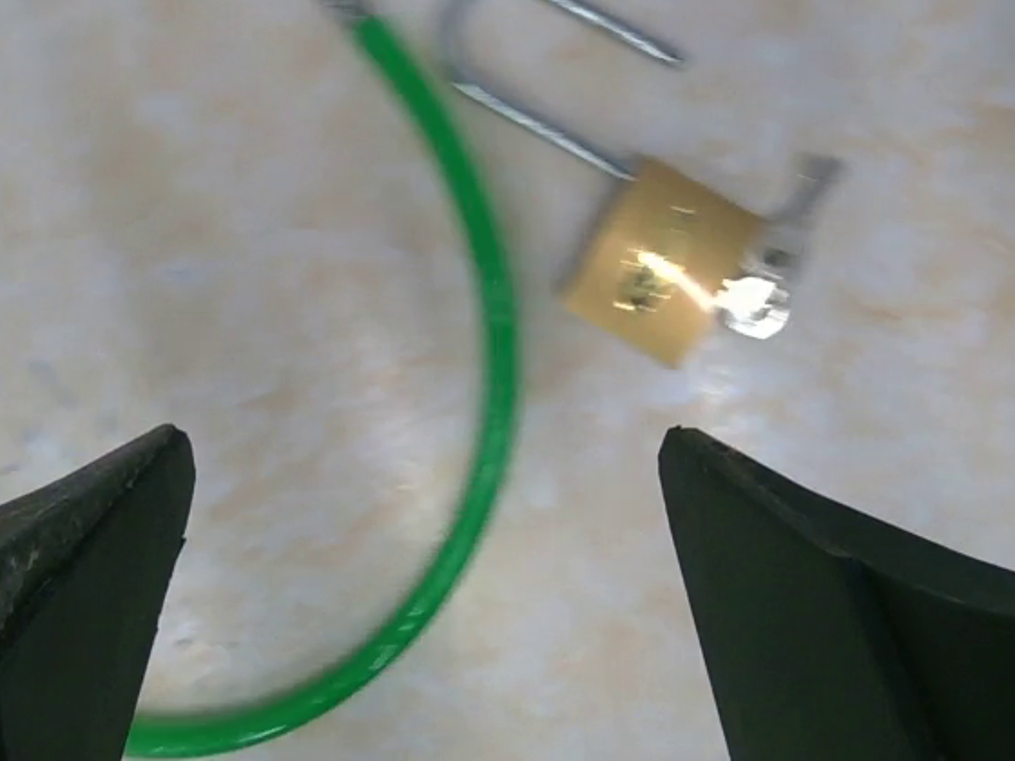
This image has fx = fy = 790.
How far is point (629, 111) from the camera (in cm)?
26.6
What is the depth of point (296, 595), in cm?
29.6
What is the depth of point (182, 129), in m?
0.283
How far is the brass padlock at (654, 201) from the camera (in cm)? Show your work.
Physical size ~ 14.3 cm
Edges: (443, 55), (787, 293)
Size in the image = sqrt((787 - 443)**2 + (293 - 55)**2) = 418 px
Distance from the camera = focal length * physical size / size in the image = 790 * 14.3 / 418 = 27.0 cm
